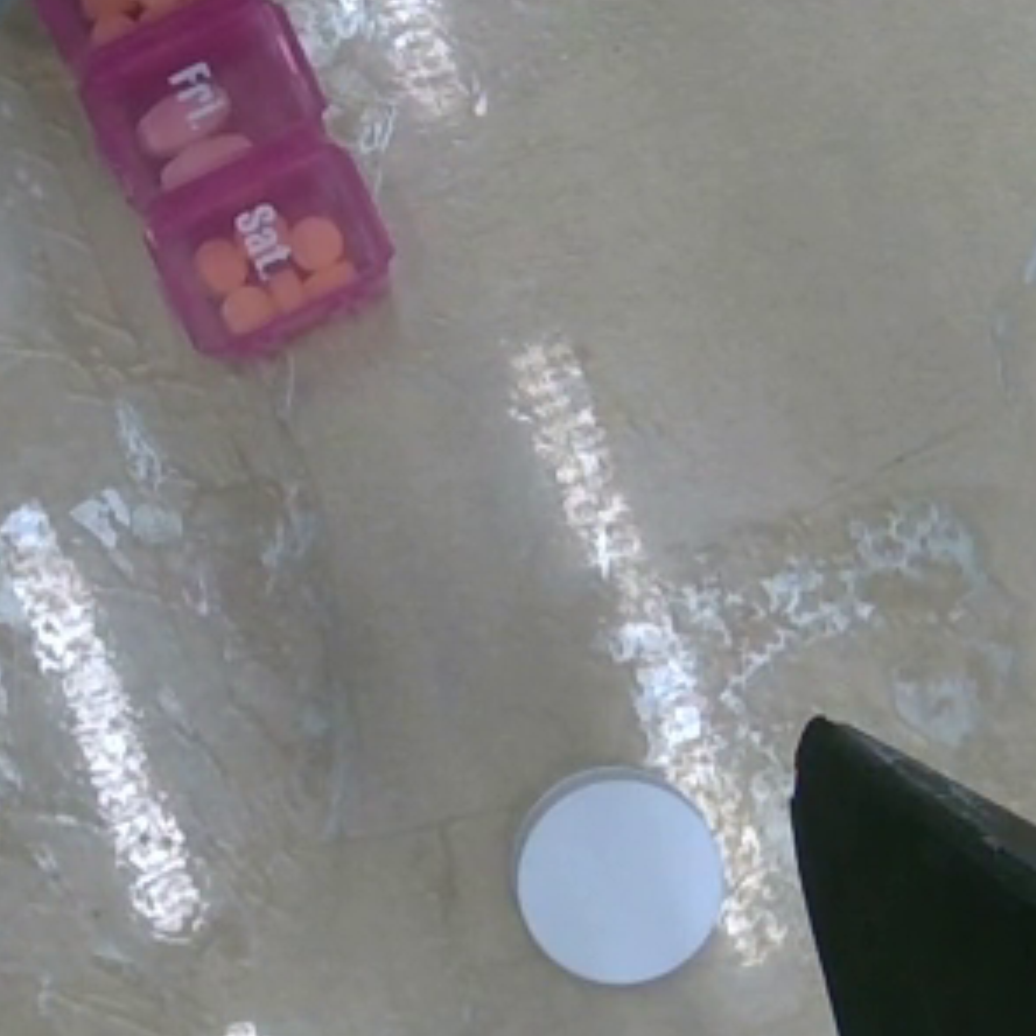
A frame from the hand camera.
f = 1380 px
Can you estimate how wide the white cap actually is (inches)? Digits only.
1.5

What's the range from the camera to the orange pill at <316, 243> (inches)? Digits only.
9.7

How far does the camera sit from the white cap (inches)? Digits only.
10.1

